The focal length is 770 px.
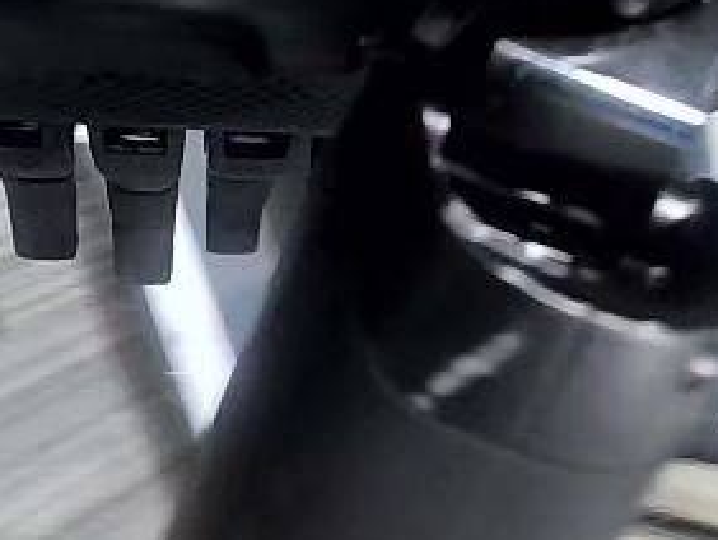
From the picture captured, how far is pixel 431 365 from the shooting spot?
5.9cm

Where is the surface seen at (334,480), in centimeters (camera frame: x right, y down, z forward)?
(-0.2, 1.8, 6.5)

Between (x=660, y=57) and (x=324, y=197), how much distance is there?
0.027 m

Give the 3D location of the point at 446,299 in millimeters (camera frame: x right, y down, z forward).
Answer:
(6, 2, 58)

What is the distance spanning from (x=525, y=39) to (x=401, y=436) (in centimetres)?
3.1

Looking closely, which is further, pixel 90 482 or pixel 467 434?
pixel 90 482

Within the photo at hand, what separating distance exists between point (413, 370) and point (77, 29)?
3.8 cm

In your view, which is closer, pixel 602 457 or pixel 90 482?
pixel 602 457

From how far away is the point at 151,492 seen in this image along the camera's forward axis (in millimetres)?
693

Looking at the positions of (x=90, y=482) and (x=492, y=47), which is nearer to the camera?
(x=492, y=47)

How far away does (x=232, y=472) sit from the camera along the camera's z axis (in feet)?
0.239

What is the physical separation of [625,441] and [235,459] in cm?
3.4

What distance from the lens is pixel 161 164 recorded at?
131 millimetres

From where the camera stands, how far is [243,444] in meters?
0.071

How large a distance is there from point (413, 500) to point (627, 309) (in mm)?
22

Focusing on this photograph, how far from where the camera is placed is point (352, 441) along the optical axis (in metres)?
0.064

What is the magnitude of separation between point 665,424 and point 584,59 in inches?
1.07

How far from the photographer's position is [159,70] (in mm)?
67

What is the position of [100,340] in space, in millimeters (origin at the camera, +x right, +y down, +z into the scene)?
(-227, 62, 649)

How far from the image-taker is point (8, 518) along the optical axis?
60.1 cm

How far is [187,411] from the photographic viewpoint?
0.714m
